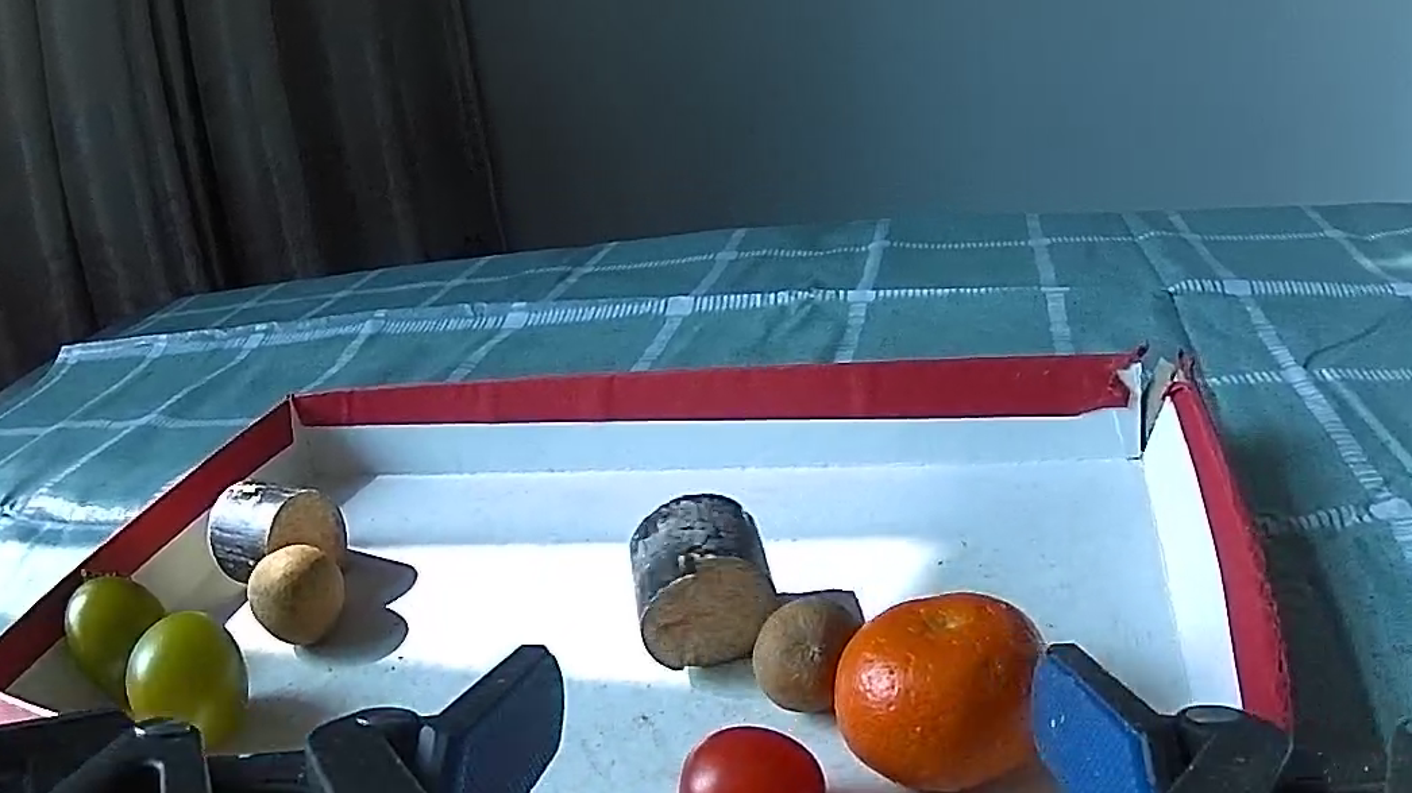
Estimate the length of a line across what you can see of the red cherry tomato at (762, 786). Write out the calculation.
Physical size ≈ 2.8 cm
Edges: (679, 781), (825, 791)
Size in the image = sqrt((825 - 679)^2 + (791 - 781)^2) = 146 px
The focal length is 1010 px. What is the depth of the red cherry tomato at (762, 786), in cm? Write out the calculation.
Depth = focal length * physical size / size in the image = 1010 * 2.8 / 146 = 19.4 cm
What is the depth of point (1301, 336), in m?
0.388
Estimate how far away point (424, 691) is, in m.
0.243
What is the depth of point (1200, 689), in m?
0.210
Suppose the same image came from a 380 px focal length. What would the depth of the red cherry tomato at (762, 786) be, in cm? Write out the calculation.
Depth = focal length * physical size / size in the image = 380 * 2.8 / 146 = 7.3 cm
